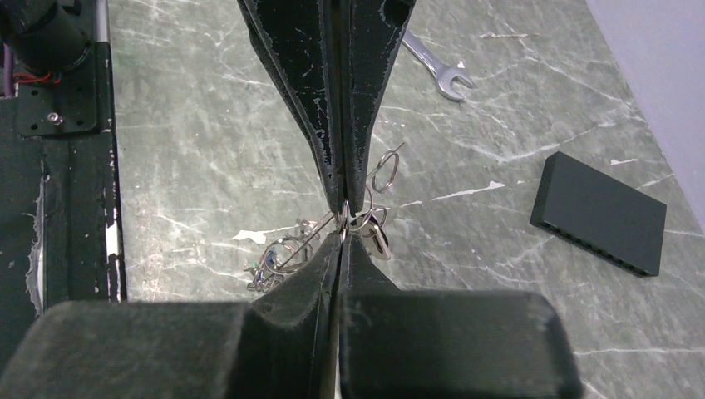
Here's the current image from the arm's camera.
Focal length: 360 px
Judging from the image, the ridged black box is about 0.16 m long.
